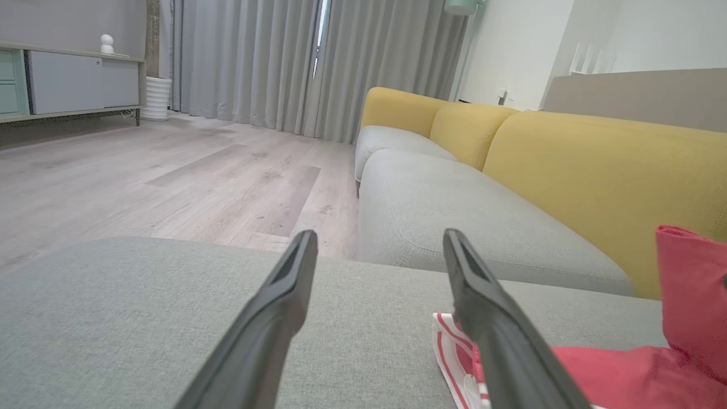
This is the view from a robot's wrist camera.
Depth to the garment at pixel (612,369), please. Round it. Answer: About 24cm.
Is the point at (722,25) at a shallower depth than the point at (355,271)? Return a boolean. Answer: False
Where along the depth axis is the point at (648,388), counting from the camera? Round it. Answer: About 23cm.
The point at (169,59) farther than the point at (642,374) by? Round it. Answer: About 312cm.
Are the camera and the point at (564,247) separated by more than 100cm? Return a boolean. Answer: False
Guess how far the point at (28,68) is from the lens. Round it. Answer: About 154cm.
